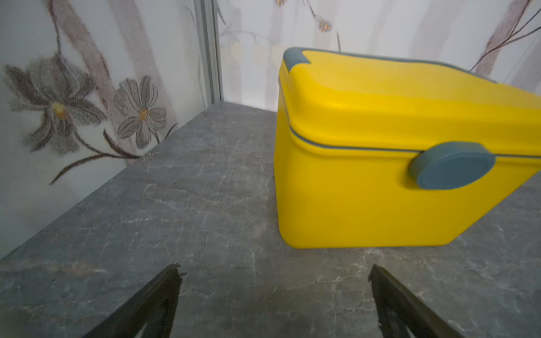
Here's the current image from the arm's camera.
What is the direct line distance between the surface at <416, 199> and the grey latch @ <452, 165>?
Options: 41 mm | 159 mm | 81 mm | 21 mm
41 mm
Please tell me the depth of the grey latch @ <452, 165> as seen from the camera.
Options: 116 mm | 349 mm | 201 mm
116 mm
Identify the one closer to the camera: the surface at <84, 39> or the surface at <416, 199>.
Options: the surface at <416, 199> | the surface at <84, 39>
the surface at <416, 199>
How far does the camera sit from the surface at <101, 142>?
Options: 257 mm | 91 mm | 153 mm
257 mm
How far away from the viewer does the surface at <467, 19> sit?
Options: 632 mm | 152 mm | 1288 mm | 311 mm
311 mm
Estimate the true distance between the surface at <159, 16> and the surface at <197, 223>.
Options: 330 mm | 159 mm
330 mm
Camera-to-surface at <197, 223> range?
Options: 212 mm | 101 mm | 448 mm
212 mm
